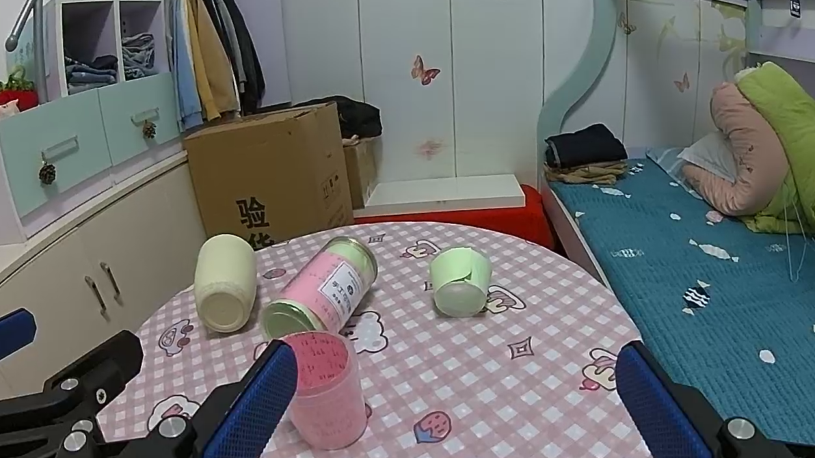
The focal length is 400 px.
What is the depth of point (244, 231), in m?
1.160
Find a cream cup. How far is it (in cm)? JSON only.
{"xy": [224, 282], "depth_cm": 36.0}
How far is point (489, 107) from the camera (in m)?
1.694
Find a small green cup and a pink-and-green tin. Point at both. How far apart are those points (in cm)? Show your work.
Small green cup: at (460, 280), depth ≈ 36.7 cm
Pink-and-green tin: at (322, 287), depth ≈ 34.5 cm
Difference across the image ≈ 12.4 cm
Depth difference = 36.7 - 34.5 = 2.2 cm
Total distance = sqrt(difference across the image^2 + depth difference^2) = sqrt(12.4^2 + 2.2^2) = 12.6 cm
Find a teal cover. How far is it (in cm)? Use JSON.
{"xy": [779, 330], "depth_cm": 65.4}
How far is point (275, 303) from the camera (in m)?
0.317
